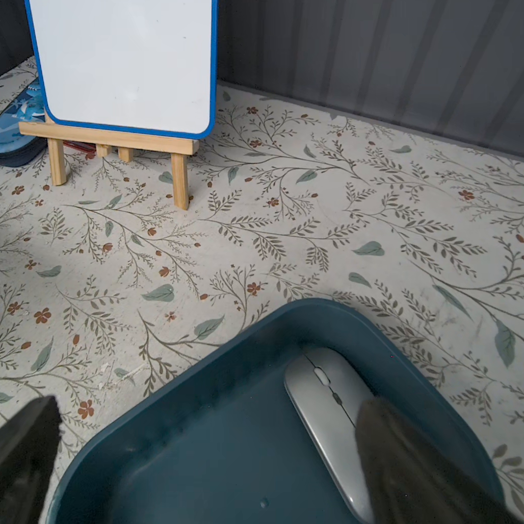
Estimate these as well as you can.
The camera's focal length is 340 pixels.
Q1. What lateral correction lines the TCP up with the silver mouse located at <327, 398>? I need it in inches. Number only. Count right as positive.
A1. 3.4

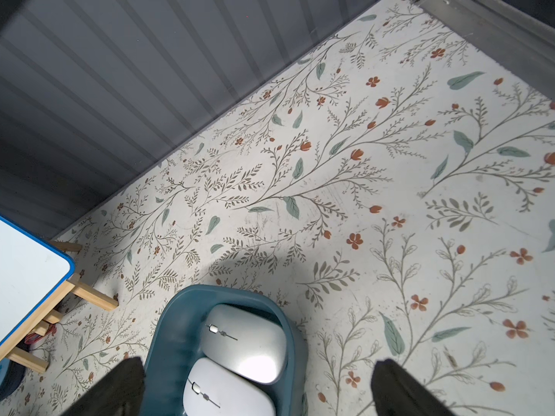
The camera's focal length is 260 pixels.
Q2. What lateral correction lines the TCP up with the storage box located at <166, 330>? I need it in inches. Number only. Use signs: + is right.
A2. -4.3

